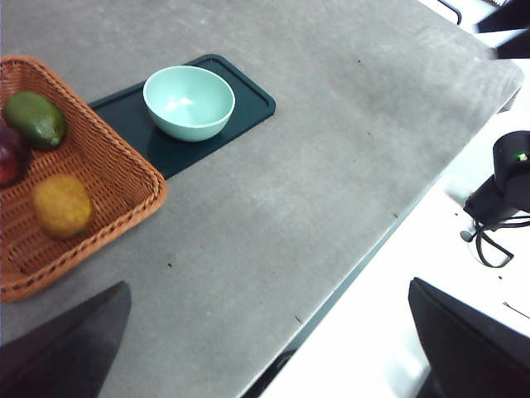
1. fingertips—the yellowish fruit distance? (Unit: centimetres)
Approximately 34.0 centimetres.
2. what's the forward distance to the dark red fruit near x=10, y=157 from the fingertips along the gripper's pointing direction
(Unit: centimetres)
Approximately 29.1 centimetres.
3. Which way is the green fruit near x=36, y=118 from the gripper, left or right?
Left.
4. Robot, how far forward along the gripper's pointing direction is the green fruit near x=36, y=118 from your fingertips? (Unit: centimetres)
Something like 33.5 centimetres.
5. How much do the fingers need to go left or right to get in line with the dark red fruit near x=10, y=157? (Unit: centimetres)
It's 28.1 centimetres left.
